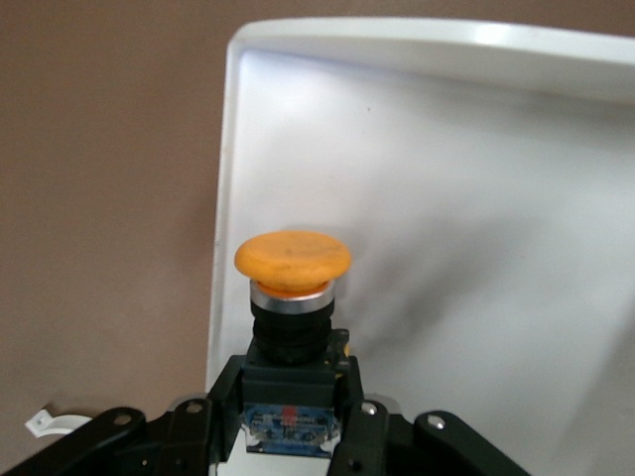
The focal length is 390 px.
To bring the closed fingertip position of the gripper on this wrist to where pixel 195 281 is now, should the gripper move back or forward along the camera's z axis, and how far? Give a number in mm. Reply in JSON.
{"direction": "forward", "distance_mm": 258}

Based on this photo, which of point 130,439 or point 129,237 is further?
point 129,237

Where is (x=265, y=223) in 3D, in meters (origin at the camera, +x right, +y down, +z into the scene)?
(-0.023, -0.007, 0.161)

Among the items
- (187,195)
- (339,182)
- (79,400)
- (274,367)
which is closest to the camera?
(274,367)

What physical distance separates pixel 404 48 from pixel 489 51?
23 mm

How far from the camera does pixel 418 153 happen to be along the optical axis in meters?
0.15

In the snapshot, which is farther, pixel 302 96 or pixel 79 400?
pixel 79 400

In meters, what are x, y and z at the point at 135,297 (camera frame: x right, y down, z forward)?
(-0.212, 0.067, 0.439)

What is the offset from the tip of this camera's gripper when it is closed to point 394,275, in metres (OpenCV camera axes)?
(0.043, -0.044, 0.001)

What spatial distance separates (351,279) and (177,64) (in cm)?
29.7

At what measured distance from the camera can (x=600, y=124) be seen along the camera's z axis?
0.14m

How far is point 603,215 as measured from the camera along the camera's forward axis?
0.15 meters

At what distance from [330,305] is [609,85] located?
0.11 m

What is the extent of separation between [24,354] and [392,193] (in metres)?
0.55

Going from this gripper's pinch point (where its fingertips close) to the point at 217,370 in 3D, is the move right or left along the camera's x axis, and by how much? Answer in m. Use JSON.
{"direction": "left", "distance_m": 0.037}

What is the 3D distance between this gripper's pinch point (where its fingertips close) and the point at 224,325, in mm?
40

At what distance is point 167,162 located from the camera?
0.38m

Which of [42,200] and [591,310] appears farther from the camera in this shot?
[42,200]

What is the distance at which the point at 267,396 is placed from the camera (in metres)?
0.14

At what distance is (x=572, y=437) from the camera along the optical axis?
183 millimetres

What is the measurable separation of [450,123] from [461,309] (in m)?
0.08

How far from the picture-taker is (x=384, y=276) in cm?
16.5

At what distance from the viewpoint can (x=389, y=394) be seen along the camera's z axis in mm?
182

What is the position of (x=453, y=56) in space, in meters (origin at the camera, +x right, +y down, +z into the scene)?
(0.037, -0.051, 0.106)

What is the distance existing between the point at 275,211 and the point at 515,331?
119mm

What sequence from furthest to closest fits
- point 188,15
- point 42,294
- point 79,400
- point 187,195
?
point 79,400, point 42,294, point 187,195, point 188,15

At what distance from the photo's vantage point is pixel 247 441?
14.3cm
